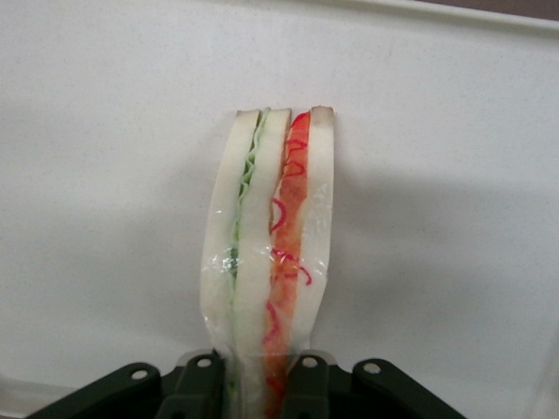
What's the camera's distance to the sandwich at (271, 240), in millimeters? The depth of the sandwich at (271, 240) is 141 millimeters.
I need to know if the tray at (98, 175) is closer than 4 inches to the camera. no
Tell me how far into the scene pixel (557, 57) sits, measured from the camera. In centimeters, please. The depth of pixel (557, 57) is 17 centimeters.
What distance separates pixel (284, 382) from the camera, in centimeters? The z-distance from the camera to pixel (284, 382) is 12 centimeters.
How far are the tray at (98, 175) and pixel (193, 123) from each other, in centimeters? The distance of the tray at (98, 175) from pixel (193, 123) is about 6 centimeters.
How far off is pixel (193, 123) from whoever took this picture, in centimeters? Seen from the camera, pixel (193, 123) lies at a depth of 19 centimeters.
